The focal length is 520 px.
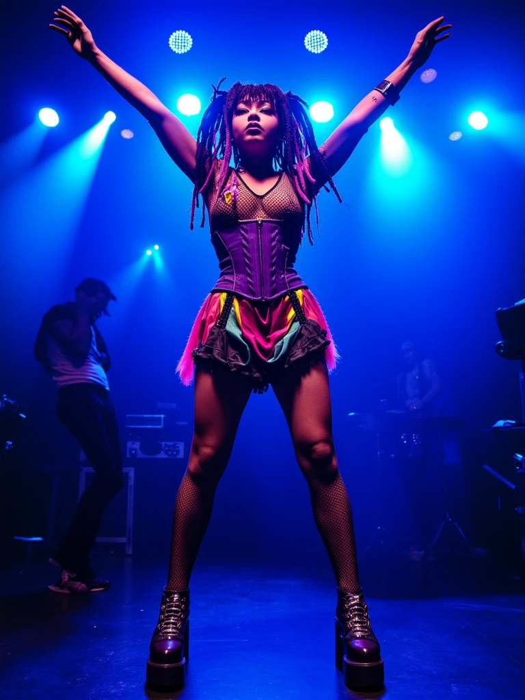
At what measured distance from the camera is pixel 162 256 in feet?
25.0

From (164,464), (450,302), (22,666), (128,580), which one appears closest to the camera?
(22,666)

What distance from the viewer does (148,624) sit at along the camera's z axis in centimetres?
225

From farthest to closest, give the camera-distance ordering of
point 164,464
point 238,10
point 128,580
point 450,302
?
point 450,302 > point 164,464 > point 238,10 > point 128,580

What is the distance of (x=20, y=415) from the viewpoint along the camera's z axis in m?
4.30

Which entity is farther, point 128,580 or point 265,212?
point 128,580

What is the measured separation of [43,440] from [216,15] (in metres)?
4.86

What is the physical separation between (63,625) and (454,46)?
5615mm

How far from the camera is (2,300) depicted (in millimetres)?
6281

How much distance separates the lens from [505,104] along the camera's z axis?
19.1ft

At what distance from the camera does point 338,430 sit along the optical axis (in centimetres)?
658

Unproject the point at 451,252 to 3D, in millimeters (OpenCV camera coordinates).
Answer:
(2509, -1293, 6938)

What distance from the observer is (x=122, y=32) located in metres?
4.86

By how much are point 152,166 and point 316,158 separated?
527 cm

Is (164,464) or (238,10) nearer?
(238,10)

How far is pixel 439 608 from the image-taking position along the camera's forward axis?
259 cm

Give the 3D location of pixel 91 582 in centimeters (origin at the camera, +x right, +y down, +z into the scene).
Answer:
(-103, 140, 316)

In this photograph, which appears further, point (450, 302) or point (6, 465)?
point (450, 302)

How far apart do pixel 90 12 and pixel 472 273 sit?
206 inches

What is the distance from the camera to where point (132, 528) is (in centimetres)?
525

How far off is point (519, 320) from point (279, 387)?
2.30 metres

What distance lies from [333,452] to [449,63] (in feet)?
16.6

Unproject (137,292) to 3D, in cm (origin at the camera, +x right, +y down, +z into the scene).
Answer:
(-182, -83, 761)
